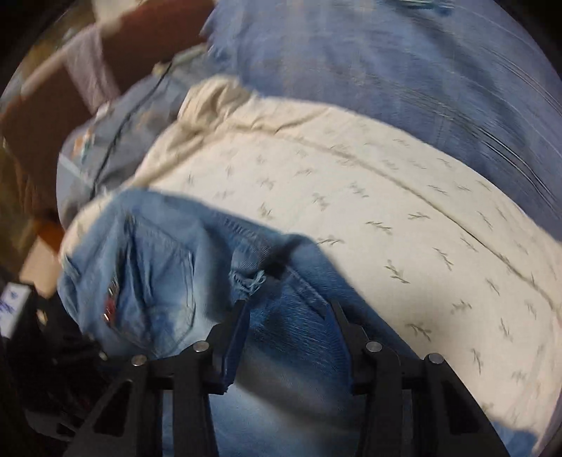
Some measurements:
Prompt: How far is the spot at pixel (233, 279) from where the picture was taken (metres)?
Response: Approx. 0.148 meters.

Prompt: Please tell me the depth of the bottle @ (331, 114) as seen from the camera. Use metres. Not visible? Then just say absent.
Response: absent

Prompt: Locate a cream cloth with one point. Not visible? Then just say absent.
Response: (385, 197)

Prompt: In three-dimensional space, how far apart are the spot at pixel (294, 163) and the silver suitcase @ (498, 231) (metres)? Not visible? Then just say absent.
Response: absent

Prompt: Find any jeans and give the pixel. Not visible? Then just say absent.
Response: (169, 268)

